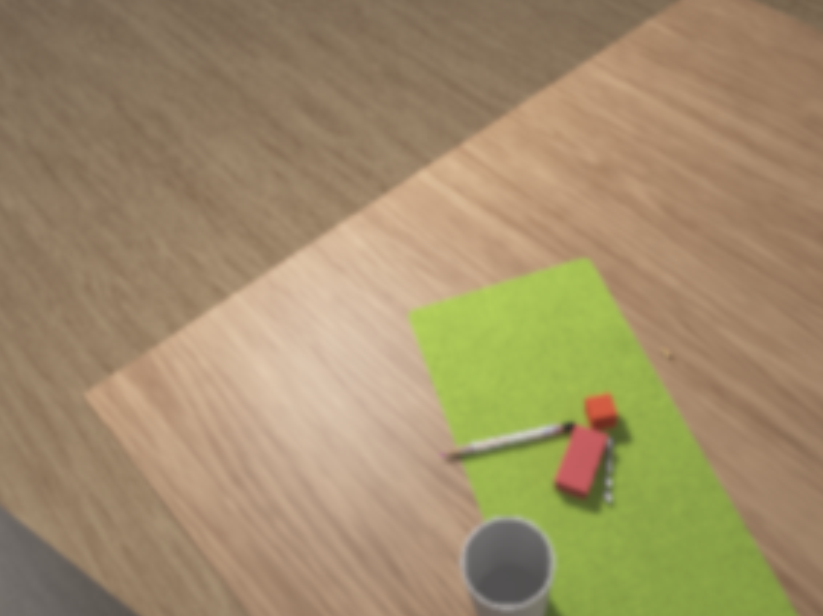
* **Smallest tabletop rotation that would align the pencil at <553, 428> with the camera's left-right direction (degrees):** 10
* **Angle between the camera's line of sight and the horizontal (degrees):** 52
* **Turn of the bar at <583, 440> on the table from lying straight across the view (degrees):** 64
